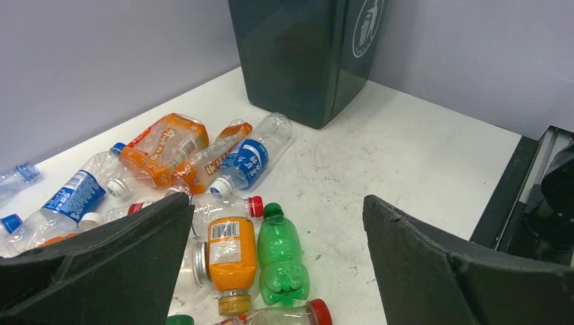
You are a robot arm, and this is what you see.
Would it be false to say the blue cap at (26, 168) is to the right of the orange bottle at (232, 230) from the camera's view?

yes

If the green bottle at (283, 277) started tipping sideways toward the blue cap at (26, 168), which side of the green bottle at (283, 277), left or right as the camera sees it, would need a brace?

left

